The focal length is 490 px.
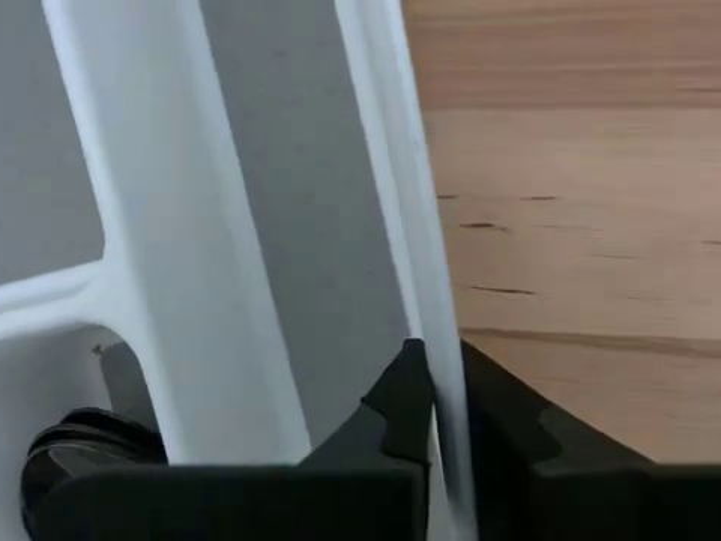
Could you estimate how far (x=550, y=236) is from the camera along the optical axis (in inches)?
5.10

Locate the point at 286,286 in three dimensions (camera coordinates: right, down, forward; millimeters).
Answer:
(-21, 5, 142)

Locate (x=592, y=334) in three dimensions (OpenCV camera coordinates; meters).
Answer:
(0.064, 0.018, 0.130)

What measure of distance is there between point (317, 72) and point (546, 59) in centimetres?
6.1

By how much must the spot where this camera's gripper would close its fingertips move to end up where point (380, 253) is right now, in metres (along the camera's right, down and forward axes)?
(-0.011, -0.024, 0.027)

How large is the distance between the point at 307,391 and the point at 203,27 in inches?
4.22

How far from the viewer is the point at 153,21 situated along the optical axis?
131mm

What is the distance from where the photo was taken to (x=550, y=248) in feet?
0.426

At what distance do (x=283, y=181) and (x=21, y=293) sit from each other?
73 mm

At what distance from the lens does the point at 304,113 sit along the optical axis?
0.136 metres

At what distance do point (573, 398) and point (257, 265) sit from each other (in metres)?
0.097

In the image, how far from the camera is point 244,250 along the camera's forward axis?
0.457 ft

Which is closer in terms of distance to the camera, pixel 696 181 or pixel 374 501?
pixel 374 501

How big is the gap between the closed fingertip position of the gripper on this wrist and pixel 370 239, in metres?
0.041

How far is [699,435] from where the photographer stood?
0.127 meters

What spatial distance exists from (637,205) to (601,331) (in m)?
0.035

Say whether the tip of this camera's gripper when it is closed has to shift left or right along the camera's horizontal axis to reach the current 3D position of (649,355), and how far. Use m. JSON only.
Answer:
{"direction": "right", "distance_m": 0.062}

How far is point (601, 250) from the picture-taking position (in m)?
0.127

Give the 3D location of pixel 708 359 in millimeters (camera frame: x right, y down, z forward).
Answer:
(93, 24, 125)

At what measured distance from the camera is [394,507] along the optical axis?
3.5cm

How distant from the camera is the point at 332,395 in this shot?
142mm

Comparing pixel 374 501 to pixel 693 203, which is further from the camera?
pixel 693 203

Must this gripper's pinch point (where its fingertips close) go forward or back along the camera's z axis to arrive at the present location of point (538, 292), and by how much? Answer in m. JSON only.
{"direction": "forward", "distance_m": 0.024}
